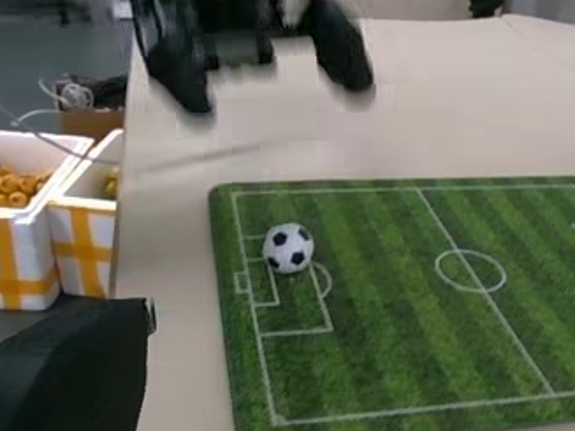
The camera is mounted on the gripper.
the soccer ball span across: 2cm.
the soccer ball depth value: 31cm.
